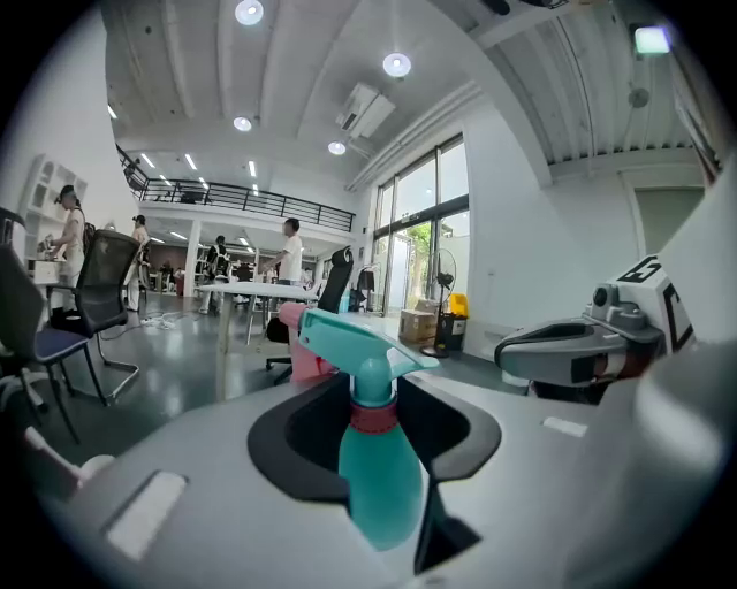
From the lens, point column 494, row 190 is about 213 cm away.
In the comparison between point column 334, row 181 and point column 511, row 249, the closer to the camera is point column 511, row 249.
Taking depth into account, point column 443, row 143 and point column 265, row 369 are 539 cm apart.
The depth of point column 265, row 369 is 133 cm.
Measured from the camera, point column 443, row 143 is 324 cm away.
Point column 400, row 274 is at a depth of 481 cm.
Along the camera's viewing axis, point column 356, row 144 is 444 cm out.
